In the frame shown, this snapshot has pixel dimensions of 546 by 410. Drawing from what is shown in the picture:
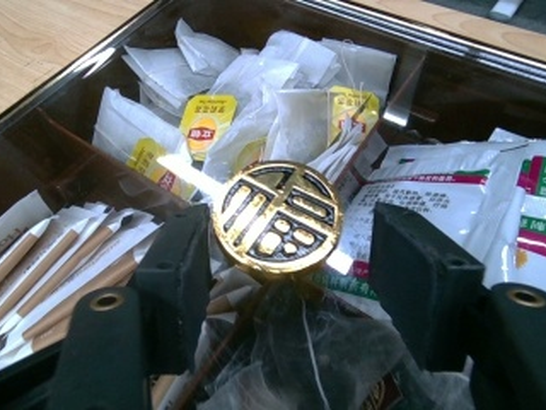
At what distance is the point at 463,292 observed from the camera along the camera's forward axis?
2.70 inches

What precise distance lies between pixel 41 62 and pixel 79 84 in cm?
13.5

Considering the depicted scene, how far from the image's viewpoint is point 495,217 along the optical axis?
128 millimetres

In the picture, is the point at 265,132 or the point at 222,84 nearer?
the point at 265,132

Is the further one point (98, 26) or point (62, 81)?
point (98, 26)

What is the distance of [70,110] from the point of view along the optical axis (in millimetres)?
163

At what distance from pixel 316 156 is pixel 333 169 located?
0.056 feet

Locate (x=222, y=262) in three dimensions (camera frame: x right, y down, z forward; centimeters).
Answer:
(-1.6, 1.9, 12.0)

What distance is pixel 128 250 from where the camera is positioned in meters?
0.14

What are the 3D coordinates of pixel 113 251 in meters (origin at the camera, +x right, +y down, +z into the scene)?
(-0.061, 0.018, 0.140)

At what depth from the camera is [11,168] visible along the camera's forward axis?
0.15 metres

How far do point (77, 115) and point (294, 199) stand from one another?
0.13m

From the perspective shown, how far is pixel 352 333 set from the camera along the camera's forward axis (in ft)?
0.34

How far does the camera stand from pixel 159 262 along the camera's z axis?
0.07 m

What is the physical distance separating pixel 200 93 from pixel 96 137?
0.176 ft

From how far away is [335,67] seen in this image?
0.587ft

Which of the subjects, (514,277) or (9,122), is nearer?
(514,277)
